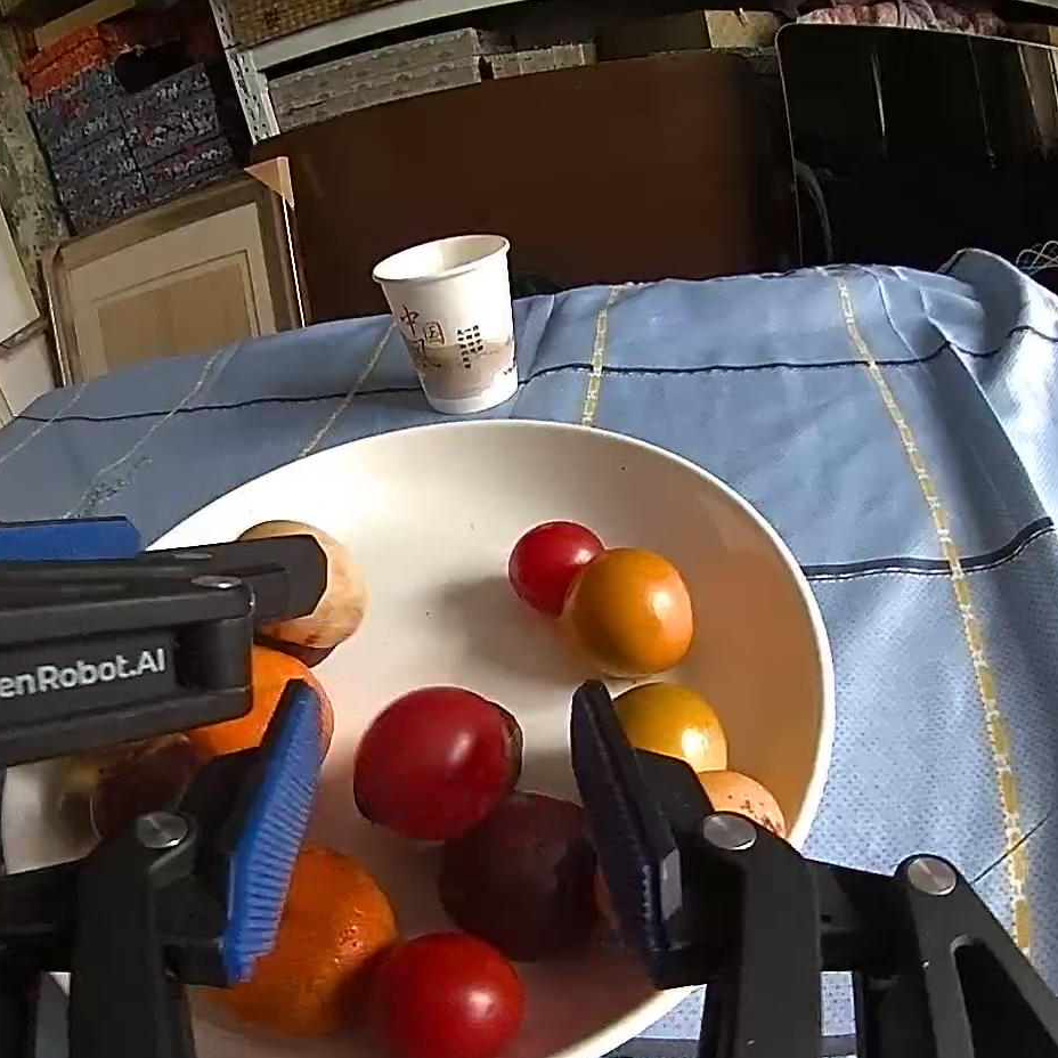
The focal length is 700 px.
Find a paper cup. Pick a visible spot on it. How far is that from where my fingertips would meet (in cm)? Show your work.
Where the fingertips would meet: pixel (455, 715), depth ≈ 12.9 cm
Paper cup: pixel (447, 291), depth ≈ 33.6 cm
Forward = object depth − fingertip depth = 33.6 − 12.9 = 20.7 cm
Right of the fingertips ≈ -0.2 cm
Down from the fingertips ≈ -15.1 cm
Distance = √(forward² + right² + down²) = √(20.7² + (-0.2)² + (-15.1)²) = 25.6 cm
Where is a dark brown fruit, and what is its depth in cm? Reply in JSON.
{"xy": [517, 878], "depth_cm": 13.1}
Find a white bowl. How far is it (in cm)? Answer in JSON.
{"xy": [429, 507], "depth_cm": 29.0}
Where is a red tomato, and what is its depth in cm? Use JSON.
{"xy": [447, 997], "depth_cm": 11.0}
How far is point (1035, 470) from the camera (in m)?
0.224
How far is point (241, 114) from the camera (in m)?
1.179
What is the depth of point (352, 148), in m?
1.109
